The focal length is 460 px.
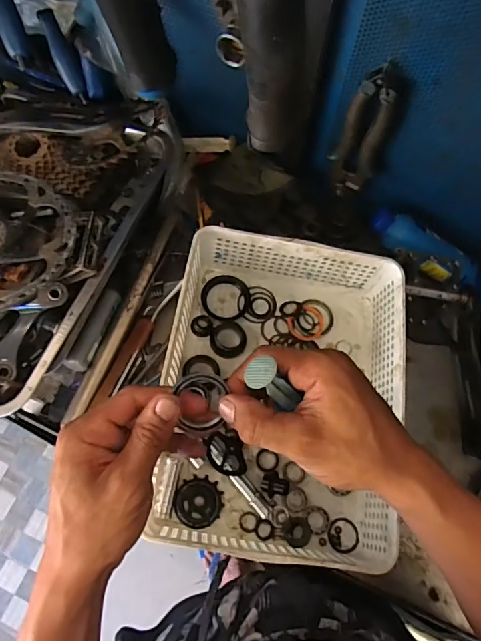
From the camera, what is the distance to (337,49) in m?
0.444

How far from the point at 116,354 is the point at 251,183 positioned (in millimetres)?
277

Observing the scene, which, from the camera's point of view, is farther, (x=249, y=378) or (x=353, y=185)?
(x=353, y=185)

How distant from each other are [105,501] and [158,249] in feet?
1.228

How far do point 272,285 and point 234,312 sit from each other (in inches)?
2.52

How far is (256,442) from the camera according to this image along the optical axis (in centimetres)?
28.5

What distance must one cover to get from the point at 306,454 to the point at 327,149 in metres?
0.406

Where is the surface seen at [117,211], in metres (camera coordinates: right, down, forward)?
(-0.155, -0.138, 0.586)

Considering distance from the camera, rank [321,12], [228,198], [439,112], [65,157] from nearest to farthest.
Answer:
1. [321,12]
2. [439,112]
3. [65,157]
4. [228,198]

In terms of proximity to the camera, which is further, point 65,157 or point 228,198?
point 228,198

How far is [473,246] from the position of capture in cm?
60.3

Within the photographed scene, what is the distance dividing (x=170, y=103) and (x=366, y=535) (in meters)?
0.558

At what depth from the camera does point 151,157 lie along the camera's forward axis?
0.599m

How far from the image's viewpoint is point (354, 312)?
59.8 cm

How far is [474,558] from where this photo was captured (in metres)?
0.292

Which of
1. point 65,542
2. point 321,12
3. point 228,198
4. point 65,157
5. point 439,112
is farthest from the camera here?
point 228,198

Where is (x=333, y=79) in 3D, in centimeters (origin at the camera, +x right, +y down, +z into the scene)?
(9.6, -24.8, 47.7)

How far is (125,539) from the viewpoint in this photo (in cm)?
28.5

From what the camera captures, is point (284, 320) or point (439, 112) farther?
point (284, 320)

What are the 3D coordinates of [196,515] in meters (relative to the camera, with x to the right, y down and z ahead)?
(-0.047, 0.206, 0.492)

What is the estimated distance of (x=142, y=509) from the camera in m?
0.288

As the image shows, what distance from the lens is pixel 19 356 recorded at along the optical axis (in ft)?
1.605

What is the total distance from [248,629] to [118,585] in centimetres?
82.0
